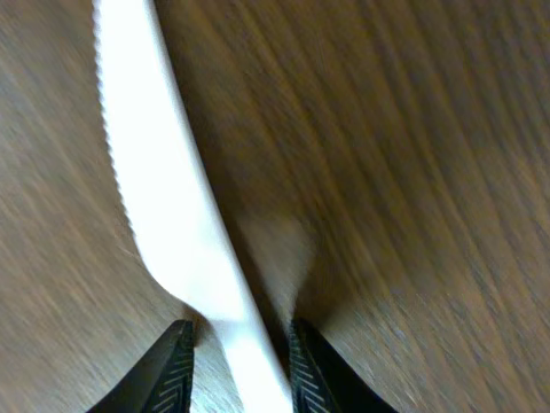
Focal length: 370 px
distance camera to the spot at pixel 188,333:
9.1 cm
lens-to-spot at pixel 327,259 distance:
9.6 cm
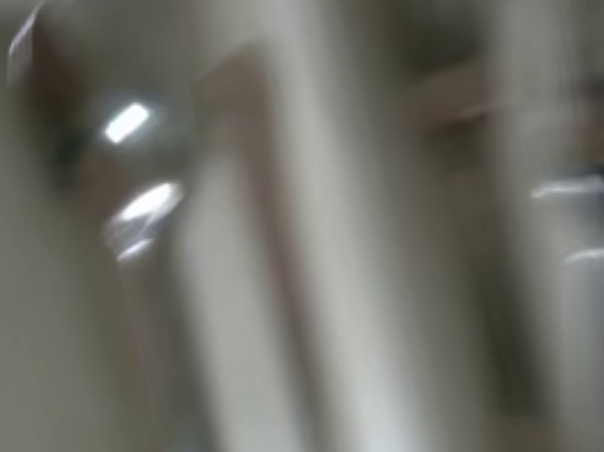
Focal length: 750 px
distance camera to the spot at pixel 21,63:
20.6 cm
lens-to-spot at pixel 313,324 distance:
20.7 cm
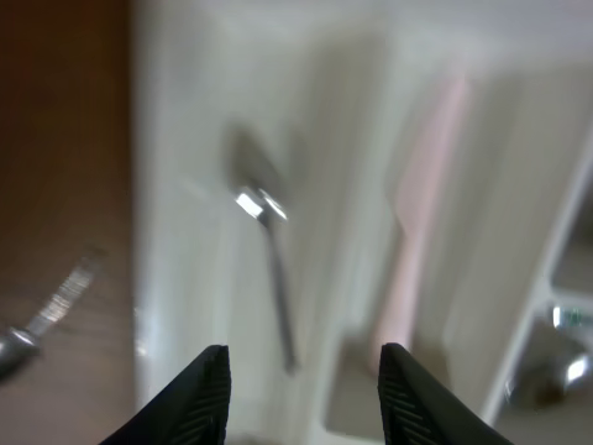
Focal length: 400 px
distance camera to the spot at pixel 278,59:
20.1 cm
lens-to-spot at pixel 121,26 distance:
21.0 cm
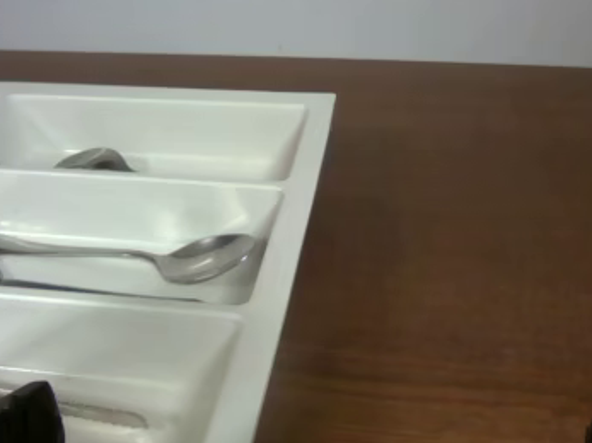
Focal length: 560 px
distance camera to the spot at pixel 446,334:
30.1 cm
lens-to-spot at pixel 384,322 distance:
30.9 cm
